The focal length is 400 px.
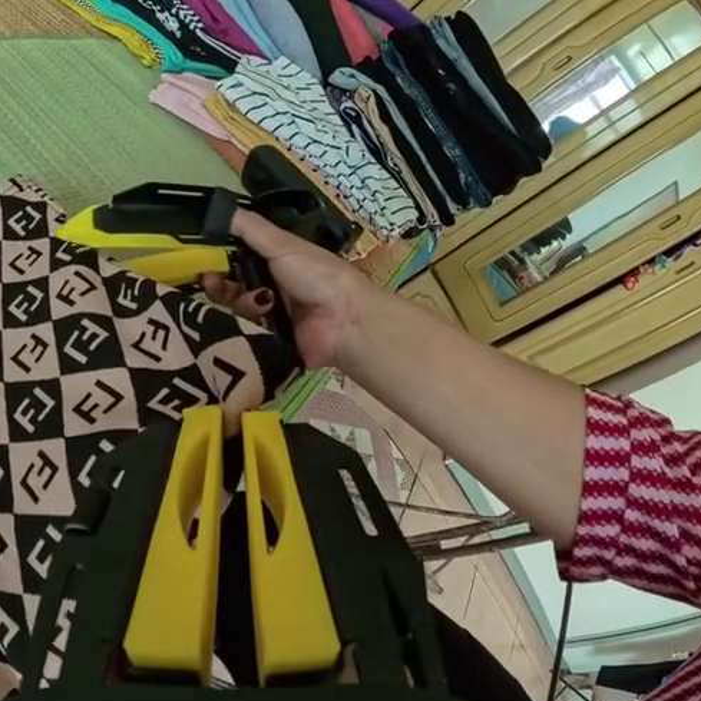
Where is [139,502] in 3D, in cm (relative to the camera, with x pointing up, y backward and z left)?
(-3.3, -7.5, 4.5)

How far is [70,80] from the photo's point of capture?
0.412 metres

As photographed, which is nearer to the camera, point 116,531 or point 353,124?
point 116,531

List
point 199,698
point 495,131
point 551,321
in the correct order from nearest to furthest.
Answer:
point 199,698
point 495,131
point 551,321

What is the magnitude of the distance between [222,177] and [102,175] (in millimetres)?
190

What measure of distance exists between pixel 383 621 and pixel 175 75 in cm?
71.7

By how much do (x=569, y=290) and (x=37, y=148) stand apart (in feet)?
5.182

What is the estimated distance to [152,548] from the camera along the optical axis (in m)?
0.066

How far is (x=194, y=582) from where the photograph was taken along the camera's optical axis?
62 millimetres

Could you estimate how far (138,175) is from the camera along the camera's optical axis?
16.05 inches

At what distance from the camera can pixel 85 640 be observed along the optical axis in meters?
0.045

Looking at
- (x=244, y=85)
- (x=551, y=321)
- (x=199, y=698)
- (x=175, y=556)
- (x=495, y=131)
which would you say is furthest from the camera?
(x=551, y=321)

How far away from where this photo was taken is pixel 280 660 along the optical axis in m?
0.053

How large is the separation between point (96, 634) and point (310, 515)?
50 millimetres

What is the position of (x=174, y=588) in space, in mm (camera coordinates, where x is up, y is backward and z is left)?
(-43, -60, 31)

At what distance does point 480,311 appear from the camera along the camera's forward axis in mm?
1640

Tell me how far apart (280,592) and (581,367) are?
182.5cm

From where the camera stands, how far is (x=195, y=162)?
50.1cm

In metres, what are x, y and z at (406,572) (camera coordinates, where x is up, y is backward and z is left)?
(-0.044, -0.075, -0.013)

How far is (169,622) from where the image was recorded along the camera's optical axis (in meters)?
0.053

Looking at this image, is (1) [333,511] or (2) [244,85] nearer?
(1) [333,511]

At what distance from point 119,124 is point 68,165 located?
5.50 inches

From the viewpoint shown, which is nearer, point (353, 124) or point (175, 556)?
point (175, 556)
